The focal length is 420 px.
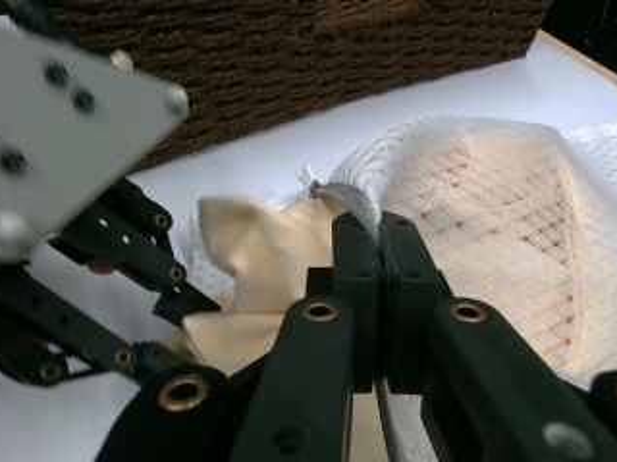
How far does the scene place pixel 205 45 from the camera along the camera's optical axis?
0.240 meters

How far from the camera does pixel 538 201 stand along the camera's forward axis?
0.199 metres

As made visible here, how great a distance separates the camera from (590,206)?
8.27 inches

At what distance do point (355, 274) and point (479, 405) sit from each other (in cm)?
3.4

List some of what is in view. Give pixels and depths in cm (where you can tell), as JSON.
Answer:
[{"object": "cloth", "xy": [253, 251], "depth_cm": 16.8}, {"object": "mesh bag", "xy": [540, 203]}]

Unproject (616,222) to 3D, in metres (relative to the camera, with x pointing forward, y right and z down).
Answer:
(0.214, 0.165, -0.005)

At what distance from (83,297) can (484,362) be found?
0.220 meters

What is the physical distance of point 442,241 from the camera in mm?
181

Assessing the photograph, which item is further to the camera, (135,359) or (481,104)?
(481,104)

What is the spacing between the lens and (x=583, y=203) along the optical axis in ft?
0.683

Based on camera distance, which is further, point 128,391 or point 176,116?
point 128,391

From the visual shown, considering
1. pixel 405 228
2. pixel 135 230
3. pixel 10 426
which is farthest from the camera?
pixel 10 426

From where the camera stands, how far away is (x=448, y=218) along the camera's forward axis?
181 mm

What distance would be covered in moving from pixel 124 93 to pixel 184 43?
0.153 m

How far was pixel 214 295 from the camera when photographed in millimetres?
213

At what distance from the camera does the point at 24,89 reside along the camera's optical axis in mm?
87

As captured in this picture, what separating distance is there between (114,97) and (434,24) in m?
0.275

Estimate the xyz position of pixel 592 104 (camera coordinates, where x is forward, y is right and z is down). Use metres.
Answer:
(0.330, 0.234, -0.104)
